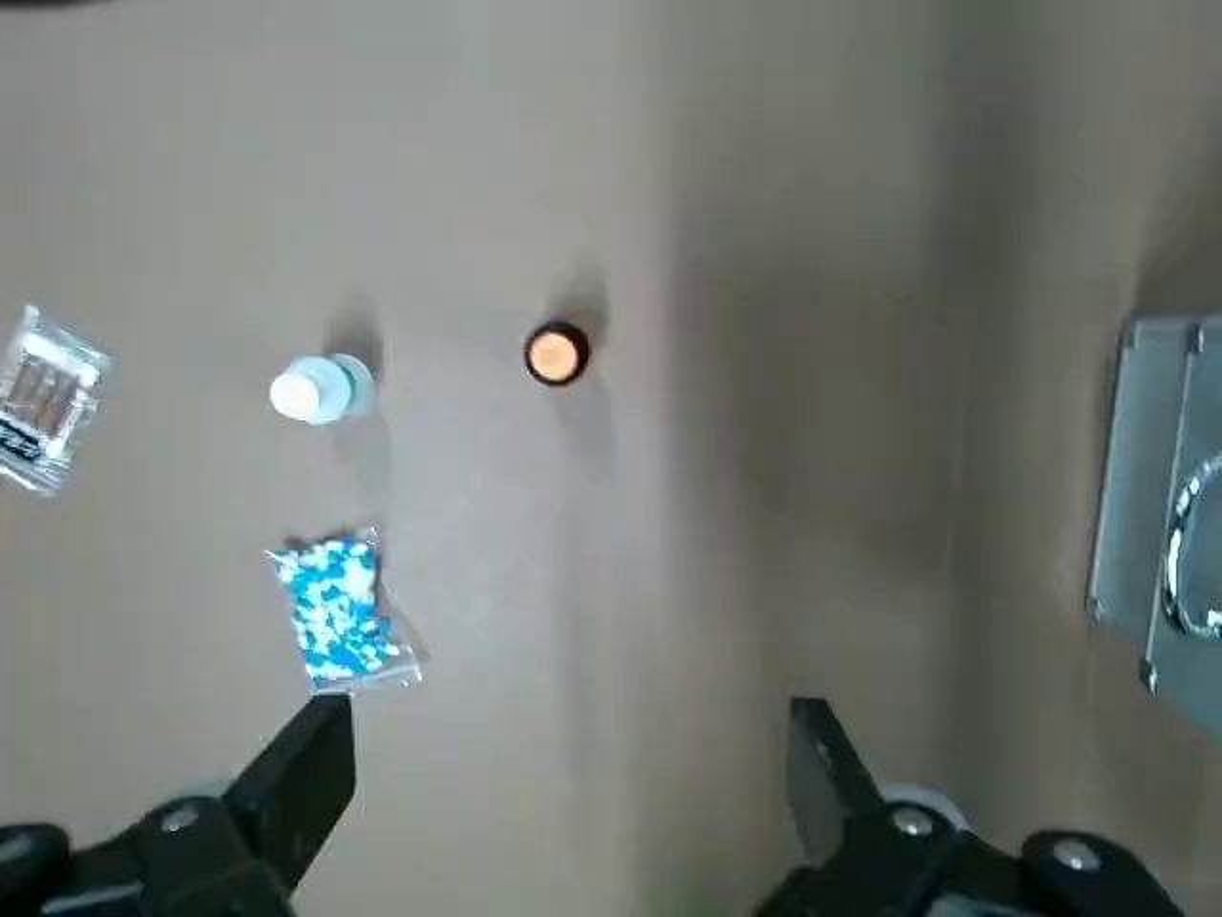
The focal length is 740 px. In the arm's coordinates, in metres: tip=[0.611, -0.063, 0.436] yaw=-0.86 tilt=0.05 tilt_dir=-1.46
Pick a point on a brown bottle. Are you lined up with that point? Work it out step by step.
Brown bottle: pixel (556, 352)
Where the gripper would land: (591, 449)
Gap right in the picture ≈ -0.020 m
Gap up in the picture ≈ 0.075 m
Picture right, in the arm's axes = (cos(yaw), sin(yaw)) = (cos(-0.86), sin(-0.86)) = (0.652, -0.758)
Picture up, in the arm's axes = (-sin(yaw), cos(yaw)) = (0.758, 0.652)
Move = gap right × picture right + gap up × picture up = -0.020 × (0.652, -0.758) + 0.075 × (0.758, 0.652) = (0.044, 0.064) m
Target = tip + move = (0.611, -0.063) + (0.044, 0.064) = (0.655, 0.001) m
Distance to move = √(0.044² + 0.064²) = 0.078 m
Lined up (within 0.02 m)? 0.078 ≥ 0.02, so no
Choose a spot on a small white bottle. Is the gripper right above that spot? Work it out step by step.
Small white bottle: pixel (321, 388)
Where the gripper would land: (591, 449)
Gap right in the picture ≈ -0.178 m
Gap up in the picture ≈ 0.053 m
Picture right, in the arm's axes = (cos(yaw), sin(yaw)) = (cos(-0.86), sin(-0.86)) = (0.652, -0.758)
Picture up, in the arm's axes = (-sin(yaw), cos(yaw)) = (0.758, 0.652)
Move = gap right × picture right + gap up × picture up = -0.178 × (0.652, -0.758) + 0.053 × (0.758, 0.652) = (-0.076, 0.169) m
Target = tip + move = (0.611, -0.063) + (-0.076, 0.169) = (0.535, 0.106) m
Distance to move = √((-0.076)² + 0.169²) = 0.185 m
Lined up (within 0.02 m)? 0.185 ≥ 0.02, so no
